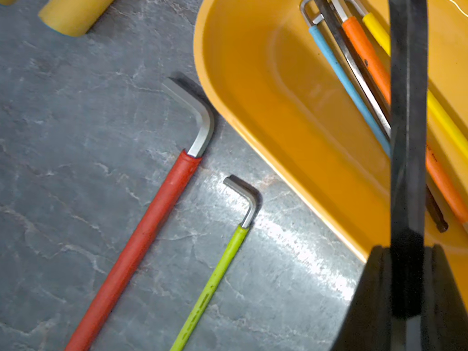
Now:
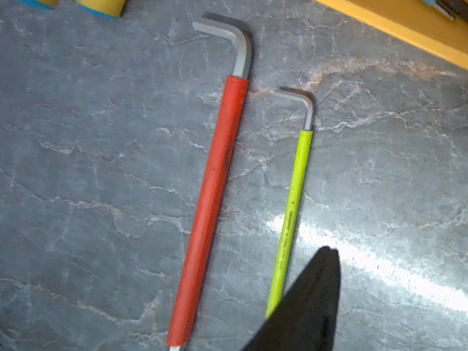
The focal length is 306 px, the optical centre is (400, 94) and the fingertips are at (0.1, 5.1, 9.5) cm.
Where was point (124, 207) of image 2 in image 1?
[39, 224]
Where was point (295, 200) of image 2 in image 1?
[215, 284]
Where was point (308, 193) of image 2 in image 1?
[228, 278]
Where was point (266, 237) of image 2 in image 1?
[177, 302]
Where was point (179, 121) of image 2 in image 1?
[120, 164]
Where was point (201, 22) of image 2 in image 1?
[169, 86]
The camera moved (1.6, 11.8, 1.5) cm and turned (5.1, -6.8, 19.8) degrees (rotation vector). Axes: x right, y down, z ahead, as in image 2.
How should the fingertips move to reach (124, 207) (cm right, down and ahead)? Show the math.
Match in image 1: (39, 224)
Lens distortion: small
Corrected for the turn = (39, 224) rotated by (-5.1, 6.8, -19.8) degrees = (161, 344)
Parallax in y = 344 − 207 = 137 px
Pixels from centre = 344 − 94 = 250 px
Depth = (focal length × move down − pixels from centre × move ahead) / parallax = (306 × 11.8 − 250 × 1.5) / 137 = (3610.8 − 375) / 137 = 3235.8 / 137 = 23.6 cm
Right of the camera ≈ -21.4 cm
Down from the camera ≈ 8.2 cm
From the fingertips = (right, down, depth) − fingertips = (-21.4, 8.2, 23.6) − (0.1, 5.1, 9.5) = (-21.5, 3.1, 14.1) cm
Between the fingers? no
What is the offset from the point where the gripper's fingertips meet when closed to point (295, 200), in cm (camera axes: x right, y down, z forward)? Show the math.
Match in image 1: (215, 284)
Lens distortion: small
Corrected for the turn = (215, 284) rotated by (-5.1, 6.8, -19.8) degrees = (329, 360)
Parallax in y = 360 − 200 = 160 px
Pixels from centre = 360 − 94 = 266 px
Depth = (focal length × move down − pixels from centre × move ahead) / parallax = (306 × 11.8 − 266 × 1.5) / 160 = (3610.8 − 399) / 160 = 3211.8 / 160 = 20.1 cm
Right of the camera ≈ -6.9 cm
Down from the camera ≈ 6.5 cm
From the fingertips = (right, down, depth) − fingertips = (-6.9, 6.5, 20.1) − (0.1, 5.1, 9.5) = (-7.0, 1.4, 10.6) cm
Between the fingers? no
